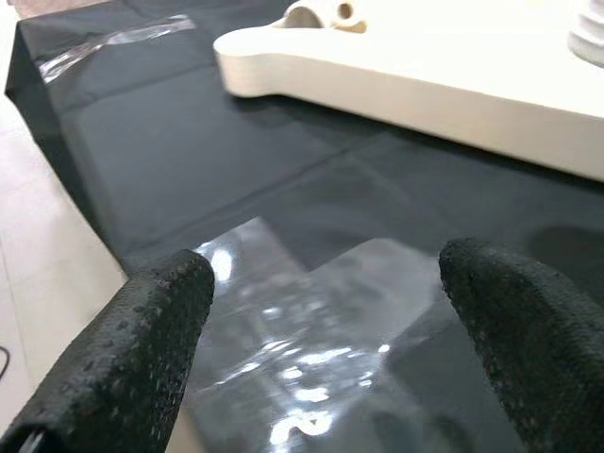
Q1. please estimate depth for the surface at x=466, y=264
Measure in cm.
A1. 9

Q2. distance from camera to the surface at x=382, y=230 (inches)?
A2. 9

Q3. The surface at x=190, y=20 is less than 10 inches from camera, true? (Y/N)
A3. N.

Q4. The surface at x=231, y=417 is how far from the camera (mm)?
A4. 157

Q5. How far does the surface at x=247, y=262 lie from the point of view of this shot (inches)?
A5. 8

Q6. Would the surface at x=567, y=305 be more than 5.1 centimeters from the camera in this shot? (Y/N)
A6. Y.

